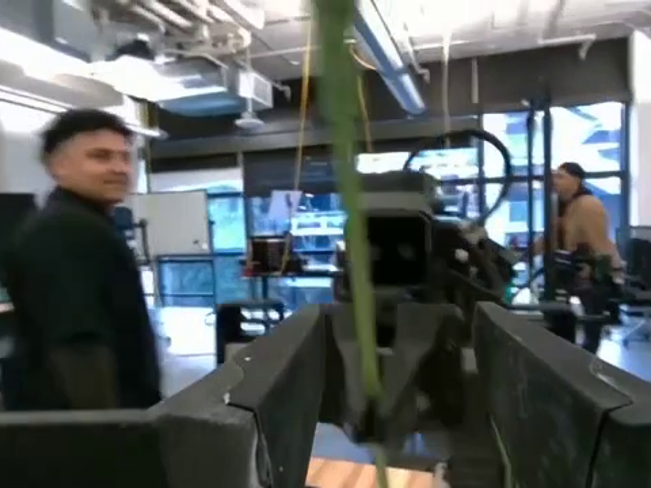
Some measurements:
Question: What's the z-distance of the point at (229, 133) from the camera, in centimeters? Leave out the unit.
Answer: 523.9

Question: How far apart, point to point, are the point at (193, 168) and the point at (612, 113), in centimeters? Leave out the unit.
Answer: 462.9

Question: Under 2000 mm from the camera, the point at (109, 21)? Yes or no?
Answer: No

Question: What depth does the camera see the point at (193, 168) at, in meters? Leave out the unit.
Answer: 5.372

